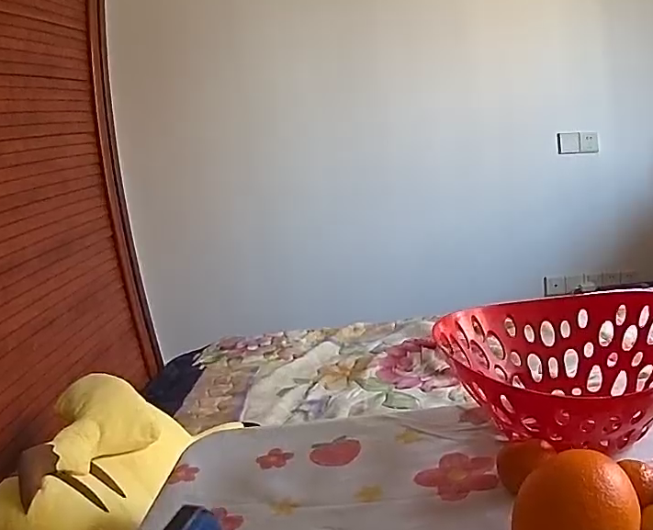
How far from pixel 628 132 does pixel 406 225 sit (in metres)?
0.998

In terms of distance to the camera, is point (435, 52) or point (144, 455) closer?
point (144, 455)

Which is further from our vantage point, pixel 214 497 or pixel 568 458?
pixel 214 497

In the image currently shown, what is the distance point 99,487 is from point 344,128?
176.8 centimetres

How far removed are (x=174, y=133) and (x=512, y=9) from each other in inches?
56.09

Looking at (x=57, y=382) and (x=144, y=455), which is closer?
(x=144, y=455)

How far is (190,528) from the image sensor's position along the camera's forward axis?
0.323 ft

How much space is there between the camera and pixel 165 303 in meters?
2.437

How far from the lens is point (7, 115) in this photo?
90.4cm

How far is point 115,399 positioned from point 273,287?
1.616m

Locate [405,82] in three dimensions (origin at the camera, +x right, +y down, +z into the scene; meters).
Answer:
(0.277, -0.715, 2.106)

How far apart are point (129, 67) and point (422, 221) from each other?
141.1 cm

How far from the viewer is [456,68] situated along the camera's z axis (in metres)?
2.068

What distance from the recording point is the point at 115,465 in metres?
0.692

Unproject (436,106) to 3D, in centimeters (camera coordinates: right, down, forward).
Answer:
(40.2, -62.4, 211.1)

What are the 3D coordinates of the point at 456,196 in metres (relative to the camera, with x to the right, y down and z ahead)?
(0.507, -0.278, 2.186)

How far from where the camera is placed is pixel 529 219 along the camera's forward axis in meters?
2.170

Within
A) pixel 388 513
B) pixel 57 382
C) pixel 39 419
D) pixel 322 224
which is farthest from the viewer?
pixel 322 224

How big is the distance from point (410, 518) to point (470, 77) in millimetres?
1981

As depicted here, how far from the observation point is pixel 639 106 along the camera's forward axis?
1.994 m

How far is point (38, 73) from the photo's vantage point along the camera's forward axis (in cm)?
100.1

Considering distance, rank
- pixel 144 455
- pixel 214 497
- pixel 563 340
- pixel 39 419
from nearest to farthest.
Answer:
pixel 214 497
pixel 563 340
pixel 144 455
pixel 39 419

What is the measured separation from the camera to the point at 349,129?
2.172 m
